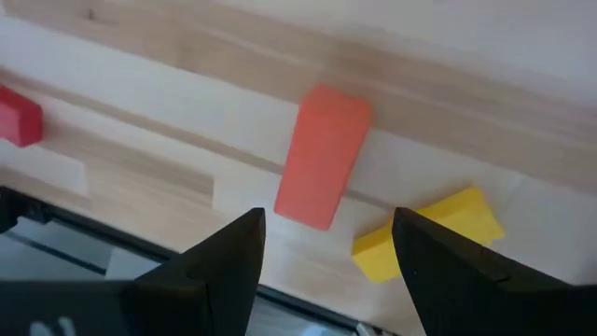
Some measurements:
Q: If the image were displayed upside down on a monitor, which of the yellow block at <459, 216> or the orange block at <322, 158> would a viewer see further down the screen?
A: The orange block.
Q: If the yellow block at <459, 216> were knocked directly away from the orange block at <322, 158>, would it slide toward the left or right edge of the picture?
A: Right.
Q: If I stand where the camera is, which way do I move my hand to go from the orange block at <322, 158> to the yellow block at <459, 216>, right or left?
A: Right.
